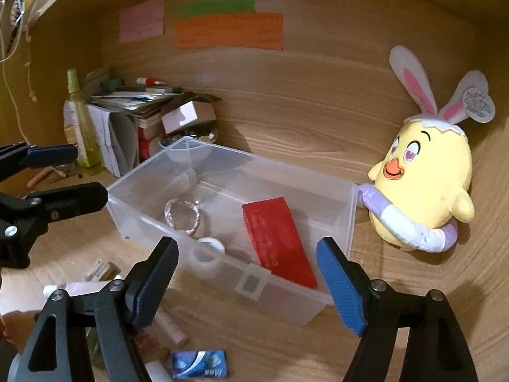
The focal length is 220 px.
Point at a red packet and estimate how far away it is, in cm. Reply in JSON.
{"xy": [279, 244], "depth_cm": 24.6}
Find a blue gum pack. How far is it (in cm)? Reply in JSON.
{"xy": [200, 363], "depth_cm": 14.2}
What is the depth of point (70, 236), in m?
0.250
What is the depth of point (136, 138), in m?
0.365
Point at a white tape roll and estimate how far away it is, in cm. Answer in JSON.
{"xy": [207, 254], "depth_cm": 17.0}
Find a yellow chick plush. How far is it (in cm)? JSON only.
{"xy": [425, 179], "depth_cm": 18.3}
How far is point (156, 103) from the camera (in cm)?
34.6
